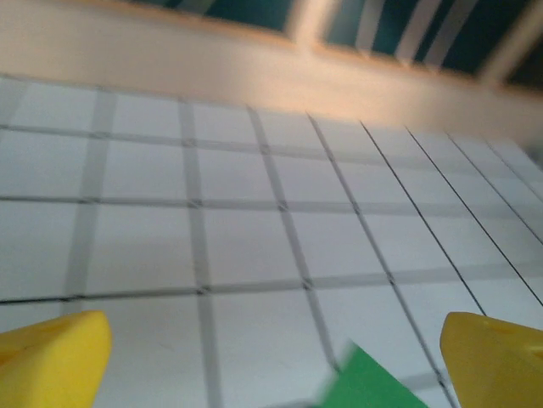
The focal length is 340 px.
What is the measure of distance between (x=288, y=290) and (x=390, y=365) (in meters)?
0.110

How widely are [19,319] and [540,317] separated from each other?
0.512 m

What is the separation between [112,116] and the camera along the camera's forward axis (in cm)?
40.4

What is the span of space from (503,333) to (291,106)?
1.608 feet

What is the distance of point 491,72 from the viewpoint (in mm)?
563

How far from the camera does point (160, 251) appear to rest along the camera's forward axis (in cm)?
30.3

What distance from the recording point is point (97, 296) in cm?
26.0

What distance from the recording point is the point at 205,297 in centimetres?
28.5

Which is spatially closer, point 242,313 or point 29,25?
point 242,313

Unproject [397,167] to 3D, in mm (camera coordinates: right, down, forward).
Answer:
(195, -60, 513)

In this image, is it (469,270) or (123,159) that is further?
(469,270)

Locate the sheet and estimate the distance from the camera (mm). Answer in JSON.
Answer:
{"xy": [370, 388], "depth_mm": 272}

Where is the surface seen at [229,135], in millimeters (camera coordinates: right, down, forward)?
(-54, -93, 446)

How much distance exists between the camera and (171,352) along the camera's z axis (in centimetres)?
24.8

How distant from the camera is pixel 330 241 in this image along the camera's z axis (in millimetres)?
369

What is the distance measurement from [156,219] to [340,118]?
1.210 ft

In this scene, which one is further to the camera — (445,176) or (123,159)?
(445,176)

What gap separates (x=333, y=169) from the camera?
0.460m
